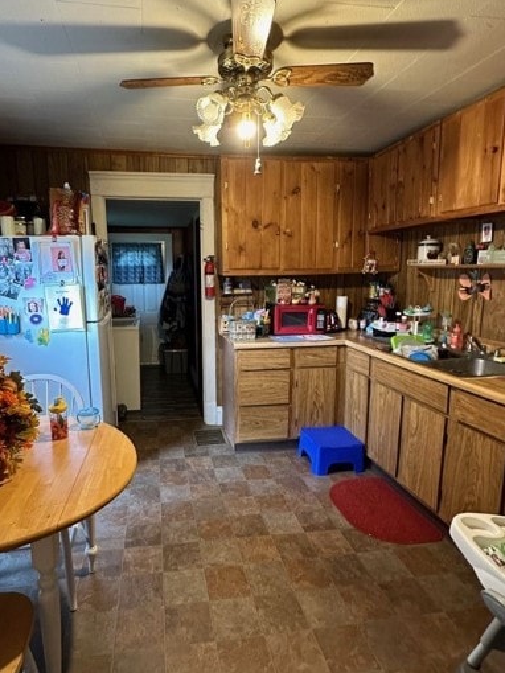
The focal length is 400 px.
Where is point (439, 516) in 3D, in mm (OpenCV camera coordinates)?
(989, 975, 2280)

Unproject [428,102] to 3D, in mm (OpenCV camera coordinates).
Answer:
(990, -1342, 2422)

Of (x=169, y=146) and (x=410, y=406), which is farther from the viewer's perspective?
(x=169, y=146)

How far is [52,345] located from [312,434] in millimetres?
1954

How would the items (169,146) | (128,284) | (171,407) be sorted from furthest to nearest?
1. (128,284)
2. (171,407)
3. (169,146)

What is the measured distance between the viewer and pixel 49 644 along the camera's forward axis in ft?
4.02

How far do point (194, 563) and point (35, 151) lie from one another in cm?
312

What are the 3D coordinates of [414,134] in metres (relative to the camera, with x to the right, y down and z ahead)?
(1.08, -1.38, 2.87)

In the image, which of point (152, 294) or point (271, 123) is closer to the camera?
point (271, 123)

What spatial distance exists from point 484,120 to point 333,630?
2.58m

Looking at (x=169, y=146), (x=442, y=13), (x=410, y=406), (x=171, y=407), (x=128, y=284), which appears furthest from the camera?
(x=128, y=284)

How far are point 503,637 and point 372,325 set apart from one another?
97.9 inches

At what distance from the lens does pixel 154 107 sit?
7.49 ft

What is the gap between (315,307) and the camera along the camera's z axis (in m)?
3.43

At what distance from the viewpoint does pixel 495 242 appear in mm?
2580

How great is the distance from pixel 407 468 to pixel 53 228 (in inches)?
106

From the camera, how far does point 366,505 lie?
2.54 metres

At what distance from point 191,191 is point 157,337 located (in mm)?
2912

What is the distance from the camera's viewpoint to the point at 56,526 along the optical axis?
3.47 ft

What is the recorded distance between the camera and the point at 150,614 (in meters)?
1.66

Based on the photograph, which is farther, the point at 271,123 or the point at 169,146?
the point at 169,146

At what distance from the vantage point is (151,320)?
18.8 ft

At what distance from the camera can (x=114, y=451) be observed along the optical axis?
1477 millimetres
